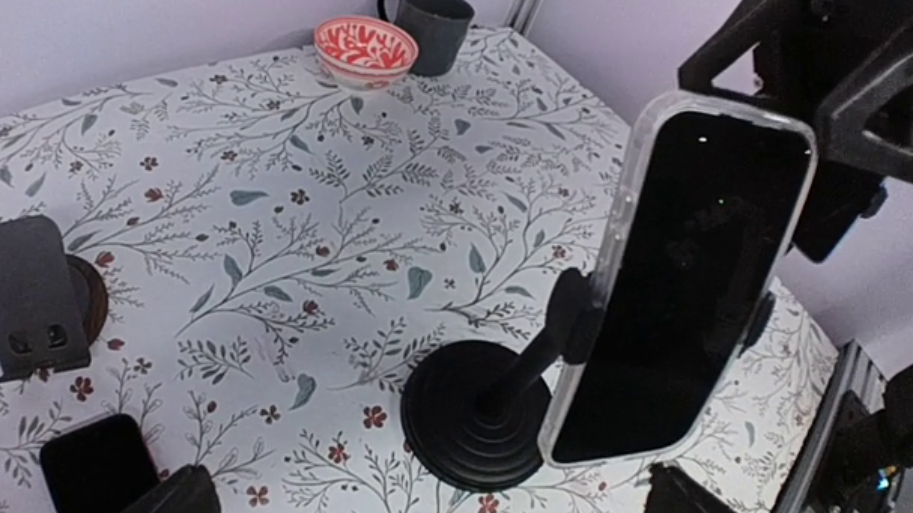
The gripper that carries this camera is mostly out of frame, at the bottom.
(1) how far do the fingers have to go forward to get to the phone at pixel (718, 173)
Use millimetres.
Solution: Approximately 68 mm
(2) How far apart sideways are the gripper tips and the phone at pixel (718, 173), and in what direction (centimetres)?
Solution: Right 8.6 cm
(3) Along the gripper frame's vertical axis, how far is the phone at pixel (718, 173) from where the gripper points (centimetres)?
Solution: Up 4.8 cm
